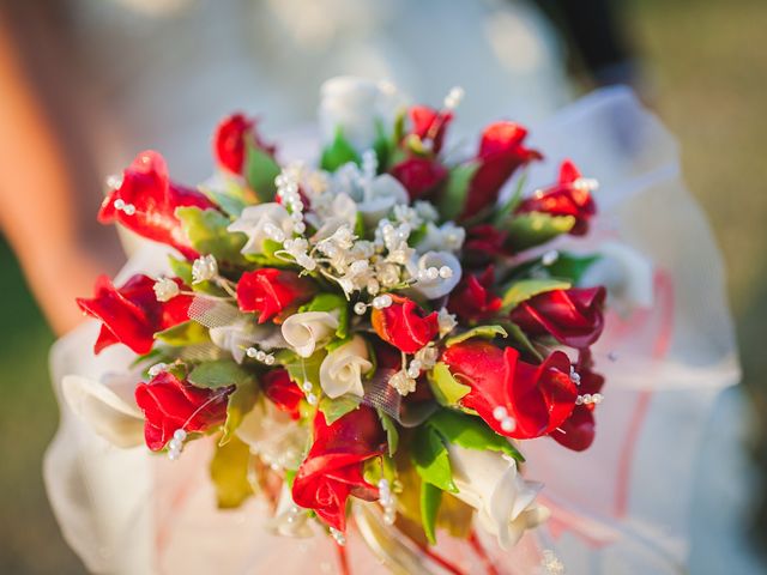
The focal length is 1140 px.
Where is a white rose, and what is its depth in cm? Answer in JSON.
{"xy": [496, 492], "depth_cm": 45.2}
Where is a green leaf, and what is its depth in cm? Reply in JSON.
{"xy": [471, 433], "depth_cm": 47.1}
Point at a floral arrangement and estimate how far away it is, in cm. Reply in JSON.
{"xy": [362, 319], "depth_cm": 48.5}
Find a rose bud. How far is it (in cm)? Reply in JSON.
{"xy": [513, 388], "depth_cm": 43.1}
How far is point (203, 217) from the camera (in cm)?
48.8
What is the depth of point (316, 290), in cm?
48.7
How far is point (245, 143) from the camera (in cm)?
55.6
